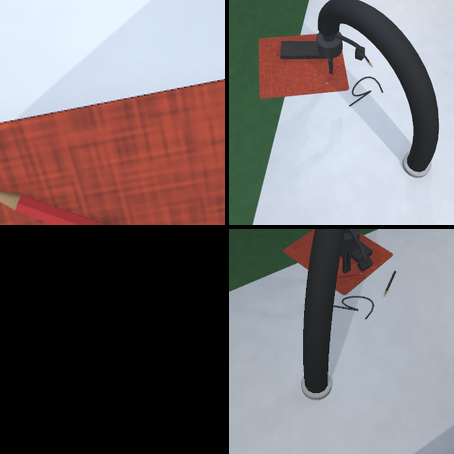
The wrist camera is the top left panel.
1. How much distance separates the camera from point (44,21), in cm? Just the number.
13.1
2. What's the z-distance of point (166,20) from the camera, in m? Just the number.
0.127
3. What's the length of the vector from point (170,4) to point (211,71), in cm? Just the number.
2.4
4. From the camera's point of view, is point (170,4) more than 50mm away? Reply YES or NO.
YES
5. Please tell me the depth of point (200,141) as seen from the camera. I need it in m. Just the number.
0.134
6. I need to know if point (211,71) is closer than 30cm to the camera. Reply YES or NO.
YES
